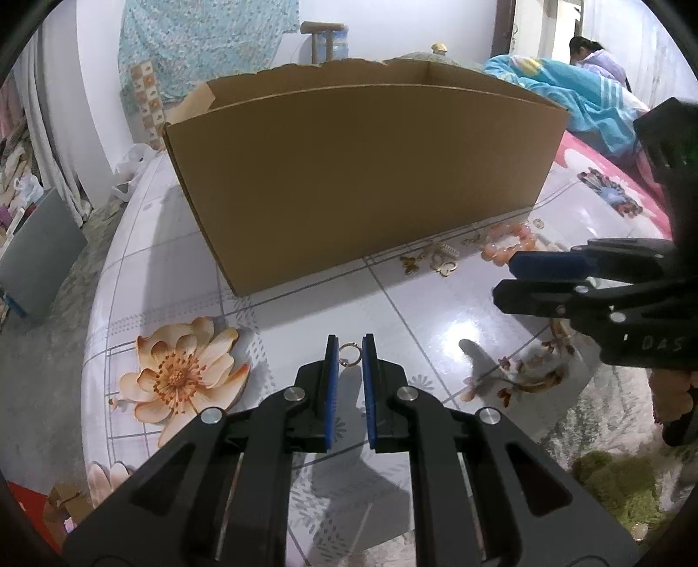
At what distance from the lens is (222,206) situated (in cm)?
11.0

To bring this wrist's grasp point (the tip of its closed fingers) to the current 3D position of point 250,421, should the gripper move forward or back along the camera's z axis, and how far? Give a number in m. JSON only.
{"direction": "back", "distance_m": 0.066}

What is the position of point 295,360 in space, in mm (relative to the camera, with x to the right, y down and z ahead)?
(-29, 43, 135)

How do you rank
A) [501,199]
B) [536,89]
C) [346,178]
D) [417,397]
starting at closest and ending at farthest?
[417,397]
[346,178]
[501,199]
[536,89]

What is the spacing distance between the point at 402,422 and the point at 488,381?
0.265ft

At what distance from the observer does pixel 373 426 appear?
0.228ft

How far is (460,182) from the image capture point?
0.16 meters

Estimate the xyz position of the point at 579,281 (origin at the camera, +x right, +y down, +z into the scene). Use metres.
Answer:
(0.106, 0.002, 0.091)

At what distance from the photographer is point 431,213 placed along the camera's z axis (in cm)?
17.3

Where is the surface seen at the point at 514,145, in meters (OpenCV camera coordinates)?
(0.118, -0.097, 0.150)

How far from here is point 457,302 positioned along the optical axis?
0.515 ft

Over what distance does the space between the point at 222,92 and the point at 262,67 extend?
1818 mm

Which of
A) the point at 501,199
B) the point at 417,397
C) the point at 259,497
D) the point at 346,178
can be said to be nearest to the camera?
the point at 259,497

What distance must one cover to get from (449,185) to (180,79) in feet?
6.89

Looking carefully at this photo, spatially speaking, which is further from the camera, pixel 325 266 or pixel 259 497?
pixel 325 266

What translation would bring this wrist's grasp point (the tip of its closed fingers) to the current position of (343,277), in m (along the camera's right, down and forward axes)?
(-0.004, -0.035, 0.039)

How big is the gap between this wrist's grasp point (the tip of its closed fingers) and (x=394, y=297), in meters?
0.05

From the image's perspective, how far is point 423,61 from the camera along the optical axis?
0.27 meters

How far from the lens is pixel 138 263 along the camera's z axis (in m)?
0.18

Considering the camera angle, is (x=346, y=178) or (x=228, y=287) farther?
(x=228, y=287)

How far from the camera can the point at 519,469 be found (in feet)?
0.15

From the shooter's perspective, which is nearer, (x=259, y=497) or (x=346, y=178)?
(x=259, y=497)

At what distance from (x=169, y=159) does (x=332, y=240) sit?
1.187 feet

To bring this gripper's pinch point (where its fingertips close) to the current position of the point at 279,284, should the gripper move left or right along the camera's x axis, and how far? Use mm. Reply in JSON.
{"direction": "left", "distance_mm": 45}

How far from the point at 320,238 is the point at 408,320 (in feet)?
0.23

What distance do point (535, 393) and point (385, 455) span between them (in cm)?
9.1

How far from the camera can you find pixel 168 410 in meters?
0.11
